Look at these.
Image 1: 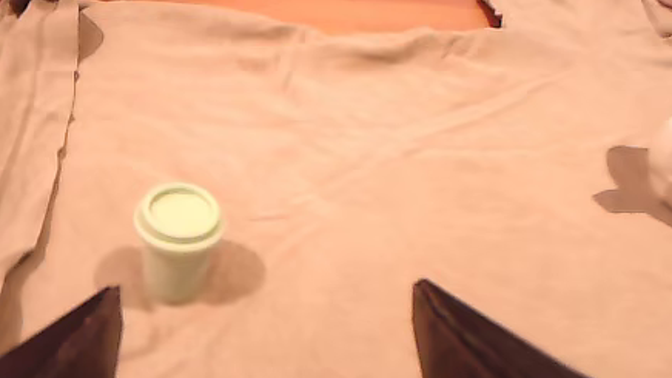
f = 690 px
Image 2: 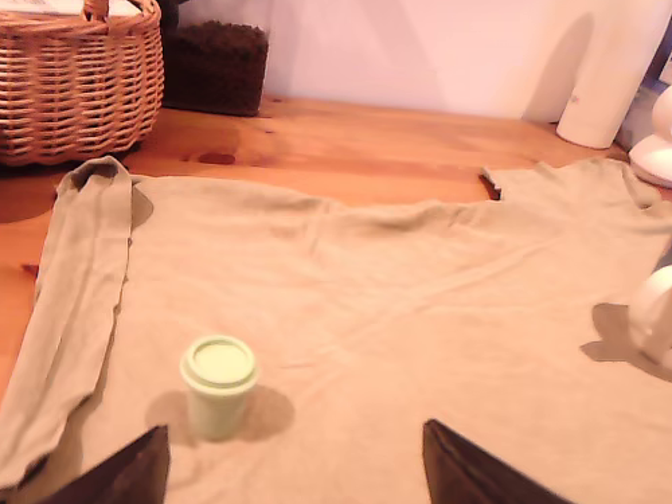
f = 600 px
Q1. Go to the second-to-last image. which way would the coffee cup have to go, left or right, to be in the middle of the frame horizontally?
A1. right

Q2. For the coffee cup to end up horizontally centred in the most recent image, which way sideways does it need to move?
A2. right

